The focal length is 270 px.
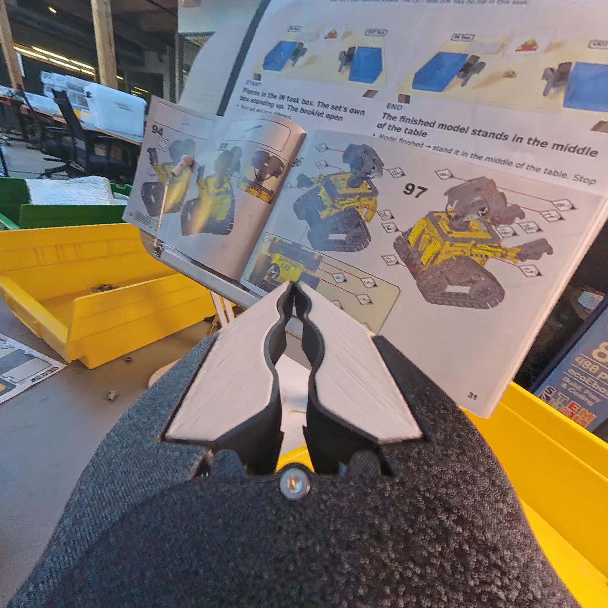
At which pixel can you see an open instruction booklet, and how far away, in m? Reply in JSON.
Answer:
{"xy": [324, 232], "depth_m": 0.181}

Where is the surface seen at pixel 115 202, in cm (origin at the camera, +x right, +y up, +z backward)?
(-42.9, 22.9, -60.6)

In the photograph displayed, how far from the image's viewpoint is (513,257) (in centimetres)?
14.5

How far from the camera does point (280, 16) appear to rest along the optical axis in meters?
0.232

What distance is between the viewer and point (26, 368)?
28.6 centimetres

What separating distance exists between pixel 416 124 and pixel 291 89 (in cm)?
10.8

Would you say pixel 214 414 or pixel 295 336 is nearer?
pixel 214 414

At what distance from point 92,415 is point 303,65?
36.8 centimetres

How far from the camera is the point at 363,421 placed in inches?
2.64

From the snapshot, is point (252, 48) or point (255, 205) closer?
point (255, 205)

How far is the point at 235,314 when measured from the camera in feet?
1.516

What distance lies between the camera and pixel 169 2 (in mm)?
4791

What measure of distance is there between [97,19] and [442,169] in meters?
5.997

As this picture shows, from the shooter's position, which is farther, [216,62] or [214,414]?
[216,62]

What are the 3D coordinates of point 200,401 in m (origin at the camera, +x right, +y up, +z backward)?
(-0.028, -0.026, -0.071)

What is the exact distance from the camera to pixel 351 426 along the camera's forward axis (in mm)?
66

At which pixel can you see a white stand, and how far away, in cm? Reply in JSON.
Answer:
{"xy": [220, 284], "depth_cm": 20.6}

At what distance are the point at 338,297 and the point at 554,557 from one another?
315 millimetres

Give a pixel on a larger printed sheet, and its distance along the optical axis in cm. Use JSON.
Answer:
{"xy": [428, 94], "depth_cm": 17.8}

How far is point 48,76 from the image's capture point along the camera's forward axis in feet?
12.514
